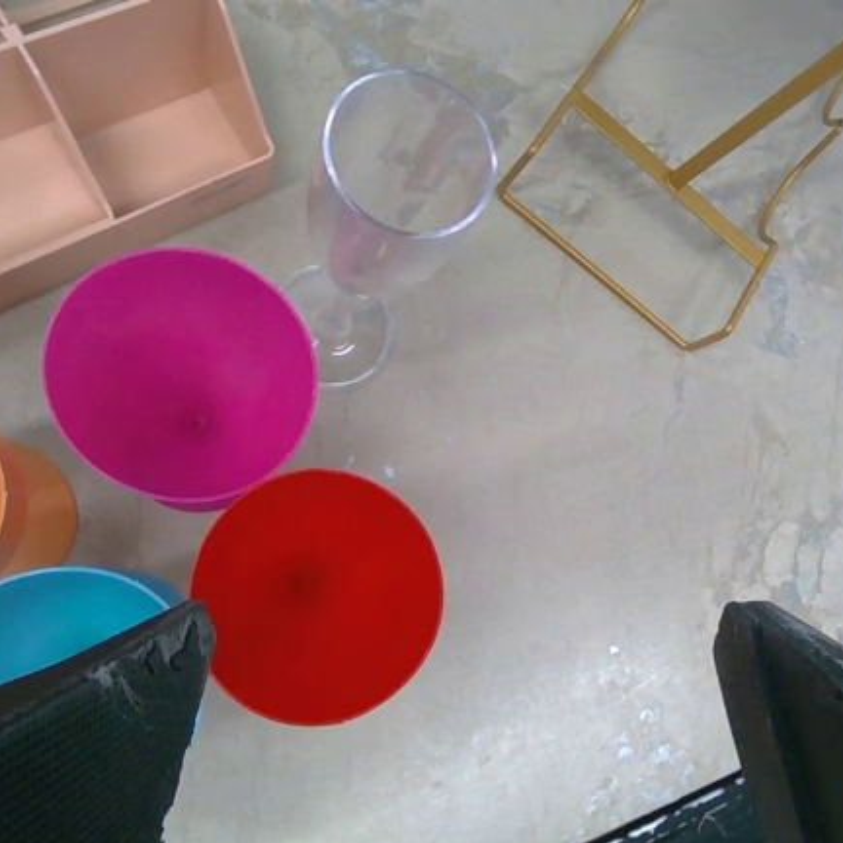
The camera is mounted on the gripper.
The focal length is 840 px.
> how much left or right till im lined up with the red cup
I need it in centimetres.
Left by 6.3 cm
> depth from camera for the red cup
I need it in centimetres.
28.4 cm
